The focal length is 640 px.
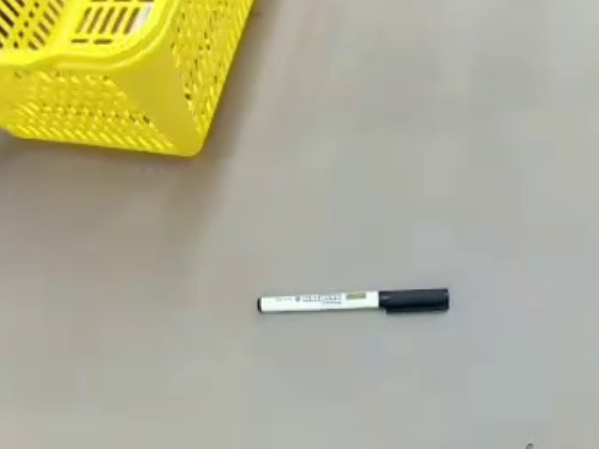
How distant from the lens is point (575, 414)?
0.41m

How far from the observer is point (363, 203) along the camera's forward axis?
0.49m

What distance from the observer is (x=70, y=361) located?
0.47 metres

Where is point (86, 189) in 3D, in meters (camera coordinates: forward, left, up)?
(0.529, 0.181, 0.032)

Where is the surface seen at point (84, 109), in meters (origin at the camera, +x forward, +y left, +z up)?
(0.445, 0.155, 0.086)

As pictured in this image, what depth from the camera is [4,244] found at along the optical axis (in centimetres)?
52.1

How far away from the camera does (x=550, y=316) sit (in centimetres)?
43.6

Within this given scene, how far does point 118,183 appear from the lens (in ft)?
1.73

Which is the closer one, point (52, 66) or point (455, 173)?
point (52, 66)

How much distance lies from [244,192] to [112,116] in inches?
4.75

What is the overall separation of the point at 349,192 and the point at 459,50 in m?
0.17

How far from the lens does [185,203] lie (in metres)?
0.51

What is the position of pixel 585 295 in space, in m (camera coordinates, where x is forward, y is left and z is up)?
(0.438, -0.210, -0.049)

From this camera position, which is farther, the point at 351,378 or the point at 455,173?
the point at 455,173

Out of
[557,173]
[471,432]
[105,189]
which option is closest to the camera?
[471,432]

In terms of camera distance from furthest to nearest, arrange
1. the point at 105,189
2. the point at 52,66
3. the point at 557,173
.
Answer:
the point at 105,189
the point at 557,173
the point at 52,66

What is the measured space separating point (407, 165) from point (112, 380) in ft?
0.92

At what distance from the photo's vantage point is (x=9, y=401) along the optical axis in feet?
1.53

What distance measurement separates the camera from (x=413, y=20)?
0.55 meters

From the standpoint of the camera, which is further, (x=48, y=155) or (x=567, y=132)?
(x=48, y=155)

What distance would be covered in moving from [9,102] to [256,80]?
0.682 ft

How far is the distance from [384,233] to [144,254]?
187mm

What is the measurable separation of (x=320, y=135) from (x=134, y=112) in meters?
0.15
